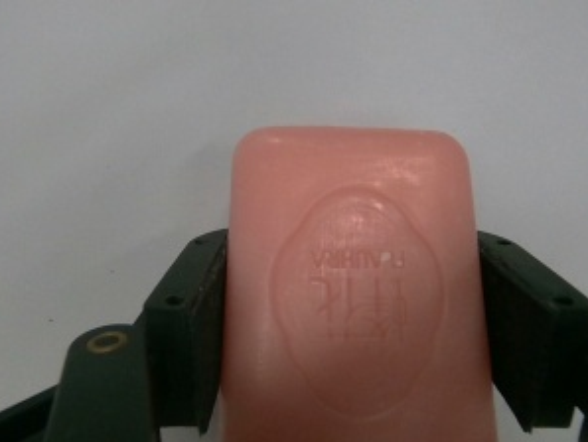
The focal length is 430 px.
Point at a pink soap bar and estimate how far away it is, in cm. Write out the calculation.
Pixel: (356, 381)
Opposite edges: (227, 300), (480, 300)
Apparent size = 480 - 227 = 253 px
Real size ≈ 4.8 cm
Depth = focal length * real size / apparent size = 430 * 4.8 / 253 = 8.2 cm
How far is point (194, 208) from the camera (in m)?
0.115
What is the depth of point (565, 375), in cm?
7.0
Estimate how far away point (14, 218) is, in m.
0.112
